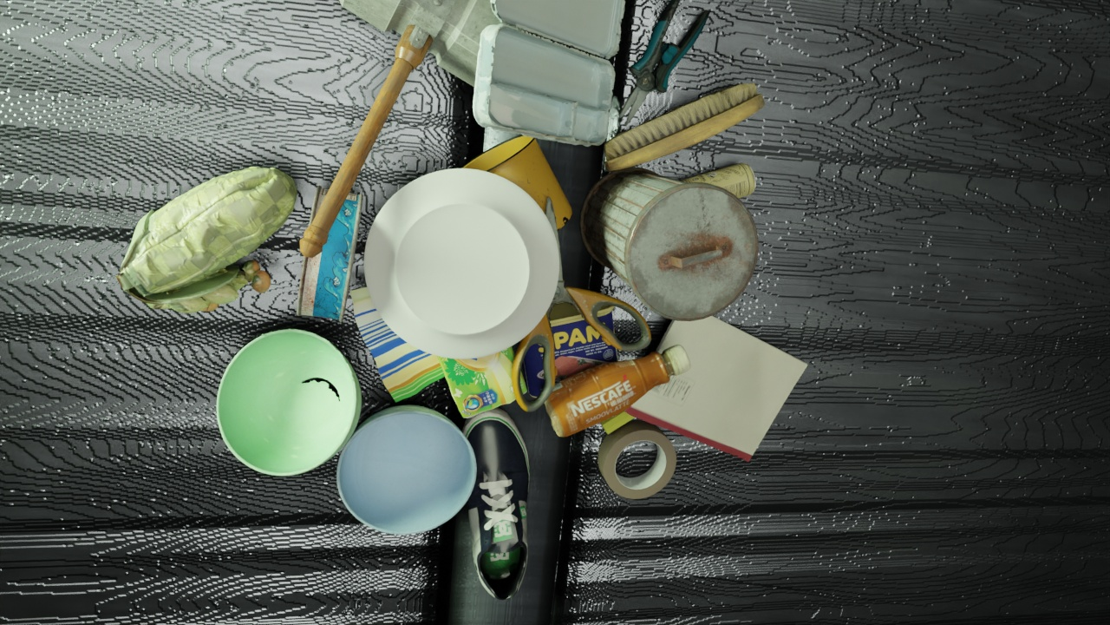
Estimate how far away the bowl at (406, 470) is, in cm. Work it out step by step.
Edges: (336, 472), (476, 472)
Actual size: about 15.9 cm
Apparent size = 476 - 336 = 140 px
Focal length: about 800 px
Distance = focal length * actual size / apparent size = 800 * 15.9 / 140 = 90.9 cm
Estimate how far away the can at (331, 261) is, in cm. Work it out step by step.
Edges: (349, 194), (329, 319)
Actual size: about 12.6 cm
Apparent size = sqrt((349 - 329)^2 + (319 - 194)^2) = 127 px
Distance = focal length * actual size / apparent size = 800 * 12.6 / 127 = 79.4 cm
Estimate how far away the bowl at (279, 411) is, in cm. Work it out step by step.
Edges: (289, 328), (289, 476)
Actual size: about 15.6 cm
Apparent size = 476 - 328 = 148 px
Distance = focal length * actual size / apparent size = 800 * 15.6 / 148 = 84.3 cm
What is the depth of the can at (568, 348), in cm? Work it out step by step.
Edges: (522, 367), (614, 325)
Actual size: about 11.6 cm
Apparent size = sqrt((614 - 522)^2 + (367 - 325)^2) = 101 px
Distance = focal length * actual size / apparent size = 800 * 11.6 / 101 = 91.9 cm
